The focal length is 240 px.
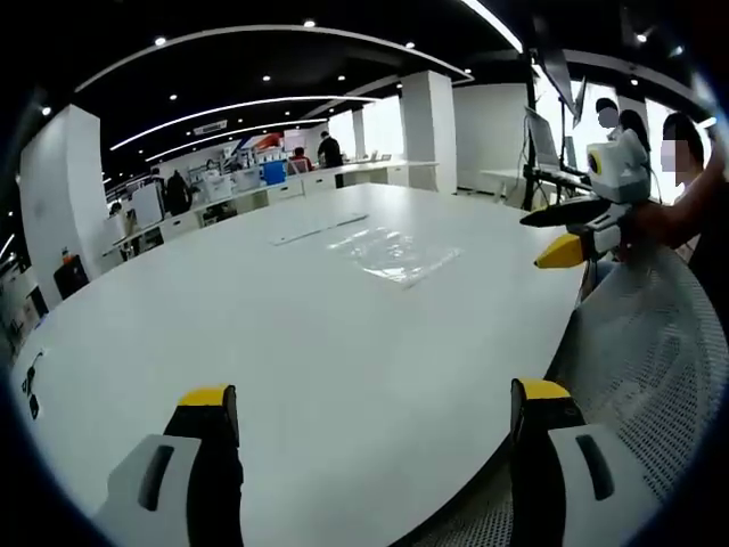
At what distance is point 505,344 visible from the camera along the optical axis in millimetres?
225

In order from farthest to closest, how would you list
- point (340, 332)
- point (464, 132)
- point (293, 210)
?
point (464, 132) → point (293, 210) → point (340, 332)

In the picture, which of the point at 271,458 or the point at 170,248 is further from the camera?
the point at 170,248

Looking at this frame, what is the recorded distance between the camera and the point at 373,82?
4.581m

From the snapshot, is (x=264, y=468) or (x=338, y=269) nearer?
(x=264, y=468)

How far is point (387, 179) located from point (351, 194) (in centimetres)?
258.2

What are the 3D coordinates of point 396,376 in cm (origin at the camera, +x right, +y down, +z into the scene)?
(2.5, 9.6, 21.2)

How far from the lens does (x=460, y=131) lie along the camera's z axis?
4449 mm

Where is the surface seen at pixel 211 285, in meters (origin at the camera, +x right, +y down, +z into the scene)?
(-0.315, 0.022, 0.401)

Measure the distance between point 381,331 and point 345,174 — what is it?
358.3 cm

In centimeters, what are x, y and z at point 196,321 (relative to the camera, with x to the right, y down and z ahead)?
(-27.3, 7.5, 30.0)

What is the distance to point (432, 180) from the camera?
4222 mm

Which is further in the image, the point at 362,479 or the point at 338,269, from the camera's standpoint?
the point at 338,269

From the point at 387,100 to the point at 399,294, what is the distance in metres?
6.351

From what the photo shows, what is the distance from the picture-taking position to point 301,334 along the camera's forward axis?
0.898 feet

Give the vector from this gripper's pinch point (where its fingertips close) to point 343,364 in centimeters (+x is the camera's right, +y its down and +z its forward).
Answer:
(-2.5, 4.0, 10.6)

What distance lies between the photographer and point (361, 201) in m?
0.917

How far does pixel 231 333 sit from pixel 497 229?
0.599 meters

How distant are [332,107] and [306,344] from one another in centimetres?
786.8

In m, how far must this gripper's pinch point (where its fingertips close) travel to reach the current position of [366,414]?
0.085

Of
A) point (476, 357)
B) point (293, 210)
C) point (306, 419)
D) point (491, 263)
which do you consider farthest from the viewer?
point (293, 210)

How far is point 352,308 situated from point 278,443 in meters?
0.195

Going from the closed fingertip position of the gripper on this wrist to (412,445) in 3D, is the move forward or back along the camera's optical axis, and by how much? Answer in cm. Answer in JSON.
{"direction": "forward", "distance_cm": 2.4}

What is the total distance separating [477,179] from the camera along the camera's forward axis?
4607mm

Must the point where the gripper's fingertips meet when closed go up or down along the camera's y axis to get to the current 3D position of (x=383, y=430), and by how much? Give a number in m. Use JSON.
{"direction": "down", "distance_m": 0.074}

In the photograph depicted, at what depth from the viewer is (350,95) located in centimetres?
507.4

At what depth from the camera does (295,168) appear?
12.782ft
